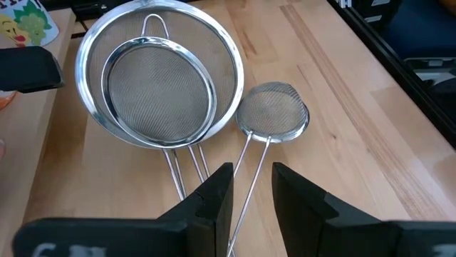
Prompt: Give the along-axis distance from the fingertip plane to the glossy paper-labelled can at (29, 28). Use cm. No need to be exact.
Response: 23 centimeters

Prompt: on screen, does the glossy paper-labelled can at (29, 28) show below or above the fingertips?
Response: above

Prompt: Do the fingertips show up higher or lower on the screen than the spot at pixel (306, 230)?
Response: higher

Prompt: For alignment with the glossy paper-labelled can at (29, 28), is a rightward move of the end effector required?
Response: no

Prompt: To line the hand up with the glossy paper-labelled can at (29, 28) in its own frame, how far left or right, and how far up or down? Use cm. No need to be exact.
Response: 27 centimeters left; 8 centimeters up

